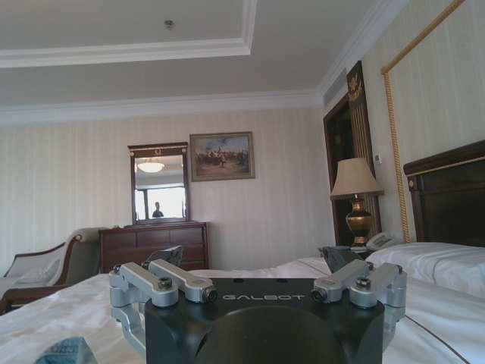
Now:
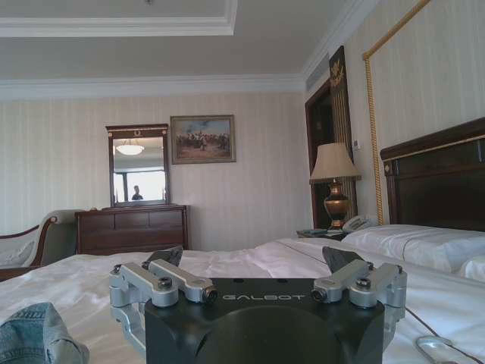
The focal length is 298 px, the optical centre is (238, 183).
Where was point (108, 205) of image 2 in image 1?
[130, 223]
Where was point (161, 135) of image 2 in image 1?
[181, 153]
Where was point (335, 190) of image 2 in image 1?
[357, 206]
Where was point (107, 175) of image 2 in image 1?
[129, 193]
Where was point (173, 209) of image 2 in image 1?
[193, 226]
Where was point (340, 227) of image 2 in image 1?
[364, 244]
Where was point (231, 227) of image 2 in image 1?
[251, 244]
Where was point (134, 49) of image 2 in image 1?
[155, 72]
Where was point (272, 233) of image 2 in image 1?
[293, 249]
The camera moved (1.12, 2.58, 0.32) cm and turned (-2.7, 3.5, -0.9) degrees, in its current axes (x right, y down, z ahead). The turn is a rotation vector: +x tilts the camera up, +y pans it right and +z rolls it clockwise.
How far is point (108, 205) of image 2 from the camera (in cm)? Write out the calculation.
Match in image 1: (130, 223)
Lens distortion: small
Without the rotation = (130, 223) rotated by (2.7, -3.5, 0.9) degrees = (109, 208)
Parallax in y = 208 - 205 = 3 px, too small to triangulate
Depth ≈ 360.8 cm
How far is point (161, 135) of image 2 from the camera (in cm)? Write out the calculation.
Match in image 1: (181, 153)
Lens distortion: small
Without the rotation = (181, 153) rotated by (2.7, -3.5, 0.9) degrees = (162, 137)
Parallax in y = 137 - 135 = 2 px, too small to triangulate
Depth ≈ 368.4 cm
